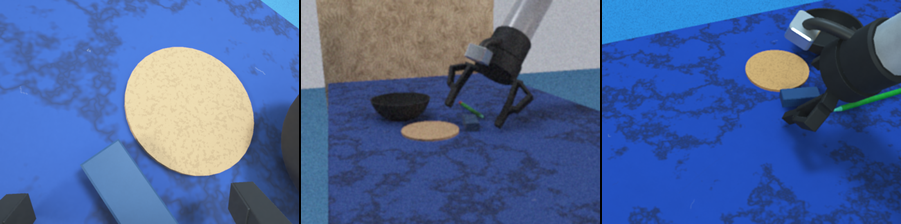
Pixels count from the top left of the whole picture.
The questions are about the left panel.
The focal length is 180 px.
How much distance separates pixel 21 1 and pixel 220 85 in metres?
0.158

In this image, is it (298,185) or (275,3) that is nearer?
(298,185)

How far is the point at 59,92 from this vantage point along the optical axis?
0.115m

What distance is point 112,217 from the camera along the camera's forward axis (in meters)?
0.098

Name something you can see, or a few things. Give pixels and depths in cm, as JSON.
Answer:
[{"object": "coaster", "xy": [189, 112], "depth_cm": 12.7}, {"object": "block", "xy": [125, 187], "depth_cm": 9.0}]

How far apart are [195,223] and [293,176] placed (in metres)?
0.064

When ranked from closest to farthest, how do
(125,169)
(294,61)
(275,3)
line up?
1. (125,169)
2. (294,61)
3. (275,3)

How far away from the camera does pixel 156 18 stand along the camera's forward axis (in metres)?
0.155

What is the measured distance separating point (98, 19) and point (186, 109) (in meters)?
0.096

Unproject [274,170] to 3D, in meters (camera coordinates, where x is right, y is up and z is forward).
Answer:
(0.089, -0.041, 0.130)

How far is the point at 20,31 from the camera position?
0.404 feet

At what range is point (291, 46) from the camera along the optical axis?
7.25 inches

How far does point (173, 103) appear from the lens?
126 millimetres

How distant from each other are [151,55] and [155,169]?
8.1 centimetres

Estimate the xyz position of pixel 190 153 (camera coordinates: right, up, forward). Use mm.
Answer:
(26, -26, 116)

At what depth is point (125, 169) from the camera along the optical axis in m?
0.093

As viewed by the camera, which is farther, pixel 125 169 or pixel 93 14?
pixel 93 14

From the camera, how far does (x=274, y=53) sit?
174mm
